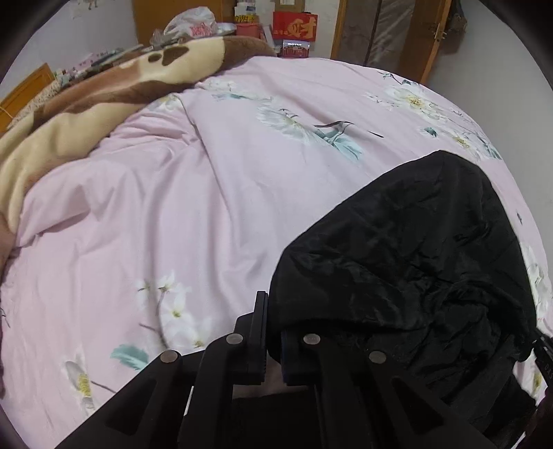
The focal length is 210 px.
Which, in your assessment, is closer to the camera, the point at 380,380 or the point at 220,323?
the point at 380,380

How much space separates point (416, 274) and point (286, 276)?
0.443 feet

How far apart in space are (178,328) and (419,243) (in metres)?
0.234

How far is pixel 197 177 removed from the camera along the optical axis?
0.243 metres

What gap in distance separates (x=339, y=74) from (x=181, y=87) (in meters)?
0.426

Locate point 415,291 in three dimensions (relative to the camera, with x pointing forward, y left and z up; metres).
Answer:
(0.163, -0.133, -0.046)

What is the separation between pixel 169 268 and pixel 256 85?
17.24 inches

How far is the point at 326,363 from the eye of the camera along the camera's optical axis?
0.063 m

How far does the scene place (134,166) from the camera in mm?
232

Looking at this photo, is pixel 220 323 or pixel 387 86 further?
pixel 387 86

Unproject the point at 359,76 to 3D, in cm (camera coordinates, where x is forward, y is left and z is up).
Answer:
(45.6, -26.1, 50.0)

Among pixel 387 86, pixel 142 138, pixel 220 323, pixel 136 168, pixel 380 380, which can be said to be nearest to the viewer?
pixel 380 380

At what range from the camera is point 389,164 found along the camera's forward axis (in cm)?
26.4

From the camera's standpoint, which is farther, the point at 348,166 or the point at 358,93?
the point at 358,93

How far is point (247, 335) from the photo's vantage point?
8.4cm

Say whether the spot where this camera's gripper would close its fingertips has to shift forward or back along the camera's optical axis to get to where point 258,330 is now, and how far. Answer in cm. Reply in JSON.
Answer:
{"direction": "back", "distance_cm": 4.7}

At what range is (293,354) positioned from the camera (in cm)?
7.2

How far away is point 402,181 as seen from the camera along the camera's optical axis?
165 mm

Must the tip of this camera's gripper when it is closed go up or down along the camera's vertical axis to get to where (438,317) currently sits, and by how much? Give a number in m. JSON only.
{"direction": "down", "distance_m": 0.041}

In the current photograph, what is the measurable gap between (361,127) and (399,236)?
241mm

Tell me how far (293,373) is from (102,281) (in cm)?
24.4

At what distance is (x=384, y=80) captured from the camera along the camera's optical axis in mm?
464

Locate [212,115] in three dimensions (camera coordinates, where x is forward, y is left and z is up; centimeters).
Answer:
(26.8, 9.1, 18.9)

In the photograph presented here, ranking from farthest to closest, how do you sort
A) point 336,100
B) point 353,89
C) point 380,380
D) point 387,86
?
point 387,86 > point 353,89 > point 336,100 > point 380,380

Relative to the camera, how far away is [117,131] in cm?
31.3

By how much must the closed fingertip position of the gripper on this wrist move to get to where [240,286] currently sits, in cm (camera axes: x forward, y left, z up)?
(6.1, 3.0, -0.7)

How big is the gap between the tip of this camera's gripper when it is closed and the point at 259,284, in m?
0.064
